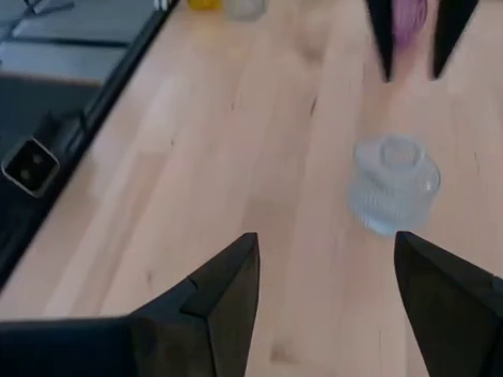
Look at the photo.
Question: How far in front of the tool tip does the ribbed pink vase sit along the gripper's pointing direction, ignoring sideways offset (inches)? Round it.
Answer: 14 inches more.

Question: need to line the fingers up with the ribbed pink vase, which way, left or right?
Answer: Hmm, right.

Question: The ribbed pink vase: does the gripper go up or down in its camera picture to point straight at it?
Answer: Go up.

